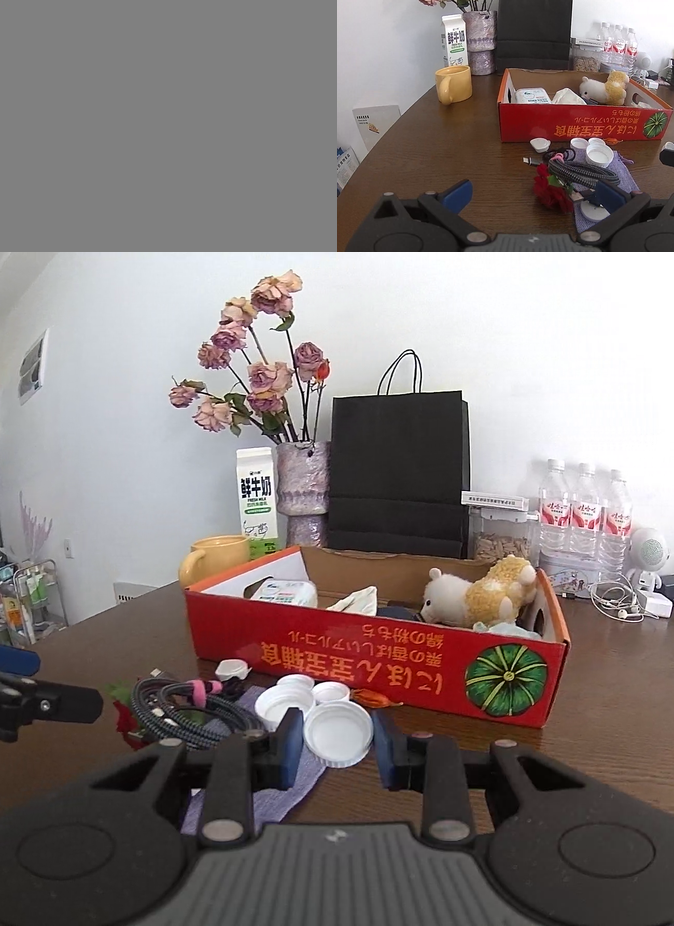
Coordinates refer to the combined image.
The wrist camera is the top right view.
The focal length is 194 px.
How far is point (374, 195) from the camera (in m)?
0.196
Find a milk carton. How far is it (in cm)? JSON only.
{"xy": [454, 38], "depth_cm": 53.5}
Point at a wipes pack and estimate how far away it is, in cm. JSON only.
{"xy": [533, 95], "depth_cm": 35.6}
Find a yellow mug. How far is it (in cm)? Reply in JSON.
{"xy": [454, 85], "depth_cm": 42.9}
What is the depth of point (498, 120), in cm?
38.4
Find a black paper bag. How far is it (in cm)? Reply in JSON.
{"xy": [535, 28], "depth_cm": 59.0}
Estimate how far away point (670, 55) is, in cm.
73.3
